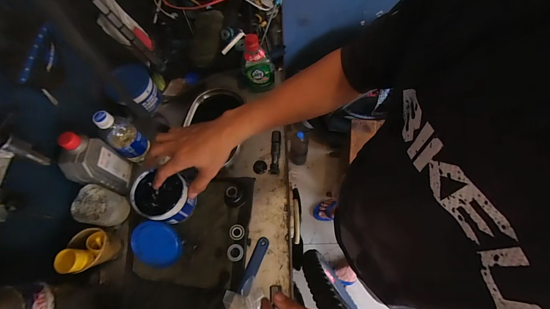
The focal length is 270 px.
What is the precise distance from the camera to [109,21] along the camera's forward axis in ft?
1.84

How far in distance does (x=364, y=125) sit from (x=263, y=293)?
2.739 feet

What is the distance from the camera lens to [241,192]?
579 mm

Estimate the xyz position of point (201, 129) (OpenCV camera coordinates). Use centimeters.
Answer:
(-12.1, -4.1, 44.0)

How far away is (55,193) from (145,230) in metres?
0.17

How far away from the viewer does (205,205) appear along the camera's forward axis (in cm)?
59.3

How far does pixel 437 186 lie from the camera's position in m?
0.23

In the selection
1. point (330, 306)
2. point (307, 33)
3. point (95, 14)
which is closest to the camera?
point (95, 14)

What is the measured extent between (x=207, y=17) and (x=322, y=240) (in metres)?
1.11

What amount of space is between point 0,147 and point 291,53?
1014 millimetres

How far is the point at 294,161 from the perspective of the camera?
144.4 centimetres

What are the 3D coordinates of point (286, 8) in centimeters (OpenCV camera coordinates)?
(4.5, -55.5, 102.4)

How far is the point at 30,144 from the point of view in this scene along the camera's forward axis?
0.43 m

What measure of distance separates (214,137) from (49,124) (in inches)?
12.42

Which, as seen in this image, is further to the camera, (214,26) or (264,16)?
(264,16)

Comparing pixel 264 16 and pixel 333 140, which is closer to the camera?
pixel 264 16

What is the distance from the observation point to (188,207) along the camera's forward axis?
1.842 ft

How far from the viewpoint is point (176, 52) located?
0.72m

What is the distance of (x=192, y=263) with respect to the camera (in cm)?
54.2

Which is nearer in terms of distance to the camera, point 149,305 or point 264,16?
point 149,305

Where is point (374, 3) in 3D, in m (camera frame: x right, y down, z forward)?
(0.374, -0.569, 1.012)

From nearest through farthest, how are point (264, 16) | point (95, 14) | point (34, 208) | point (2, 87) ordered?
1. point (2, 87)
2. point (34, 208)
3. point (95, 14)
4. point (264, 16)

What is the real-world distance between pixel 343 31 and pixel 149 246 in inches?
41.77
